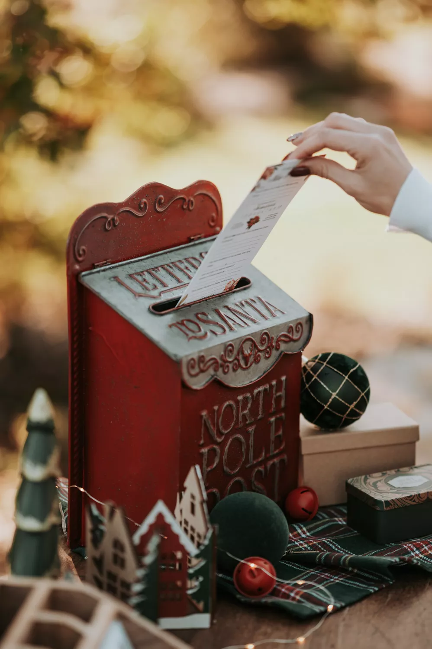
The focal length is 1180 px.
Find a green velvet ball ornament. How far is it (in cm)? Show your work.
Pixel: (249, 529)
Edge pixels: (211, 523), (289, 534)
Span in the image = √((289 - 211)² + (534 - 523)²) = 79 px
Real span ≈ 7.6 cm
Depth = focal length × real span / span in the image = 1180 × 7.6 / 79 = 113.5 cm
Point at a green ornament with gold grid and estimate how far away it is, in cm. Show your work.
Pixel: (333, 390)
Edge pixels: (333, 351), (333, 429)
Span in the image = 429 - 351 = 78 px
Real span ≈ 8.5 cm
Depth = focal length × real span / span in the image = 1180 × 8.5 / 78 = 128.6 cm
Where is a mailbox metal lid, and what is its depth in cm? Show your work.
Pixel: (207, 322)
Edge pixels: (81, 274), (299, 350)
Span in the image = √((299 - 81)² + (350 - 274)²) = 231 px
Real span ≈ 23.9 cm
Depth = focal length × real span / span in the image = 1180 × 23.9 / 231 = 122.1 cm
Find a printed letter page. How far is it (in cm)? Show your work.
Pixel: (244, 232)
Edge pixels: (180, 305), (298, 159)
Span in the image = √((298 - 180)² + (305 - 159)²) = 188 px
Real span ≈ 18.3 cm
Depth = focal length × real span / span in the image = 1180 × 18.3 / 188 = 114.9 cm
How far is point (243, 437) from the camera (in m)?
1.245
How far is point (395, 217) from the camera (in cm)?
113.6
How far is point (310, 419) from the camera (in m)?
1.315
